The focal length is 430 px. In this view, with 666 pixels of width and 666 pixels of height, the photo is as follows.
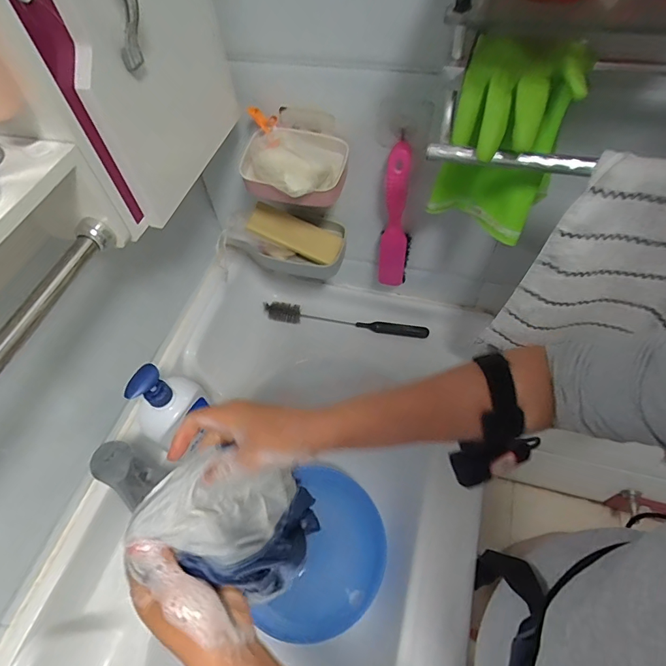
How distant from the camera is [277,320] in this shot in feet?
2.507

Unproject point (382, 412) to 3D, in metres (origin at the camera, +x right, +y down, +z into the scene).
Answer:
(0.042, 0.067, 0.358)

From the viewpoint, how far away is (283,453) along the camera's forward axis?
1.096ft

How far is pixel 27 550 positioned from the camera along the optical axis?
0.491m

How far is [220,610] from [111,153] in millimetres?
363

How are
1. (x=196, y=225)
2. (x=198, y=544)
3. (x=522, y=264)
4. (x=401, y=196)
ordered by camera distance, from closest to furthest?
1. (x=198, y=544)
2. (x=401, y=196)
3. (x=522, y=264)
4. (x=196, y=225)

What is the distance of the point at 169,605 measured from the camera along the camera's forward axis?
29.3 centimetres

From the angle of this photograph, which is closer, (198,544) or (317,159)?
(198,544)

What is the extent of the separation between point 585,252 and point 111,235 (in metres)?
0.444

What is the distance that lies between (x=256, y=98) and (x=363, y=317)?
380 millimetres

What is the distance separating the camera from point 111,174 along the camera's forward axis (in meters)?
0.357

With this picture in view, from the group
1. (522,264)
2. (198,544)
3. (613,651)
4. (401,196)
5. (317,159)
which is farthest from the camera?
(522,264)

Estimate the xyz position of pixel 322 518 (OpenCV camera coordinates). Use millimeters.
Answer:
(-16, 286, 662)

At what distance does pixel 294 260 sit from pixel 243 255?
0.177 meters

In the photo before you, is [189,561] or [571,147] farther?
[571,147]

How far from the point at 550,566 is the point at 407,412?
21.7cm

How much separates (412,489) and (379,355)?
0.232m

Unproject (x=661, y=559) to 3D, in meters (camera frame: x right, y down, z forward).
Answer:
(0.187, 0.129, 0.244)

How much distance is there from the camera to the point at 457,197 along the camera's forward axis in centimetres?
48.3

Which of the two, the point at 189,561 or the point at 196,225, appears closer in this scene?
the point at 189,561

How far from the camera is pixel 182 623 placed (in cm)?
28.9

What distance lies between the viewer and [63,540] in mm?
516

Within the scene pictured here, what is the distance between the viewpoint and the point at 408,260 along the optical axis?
26.88 inches
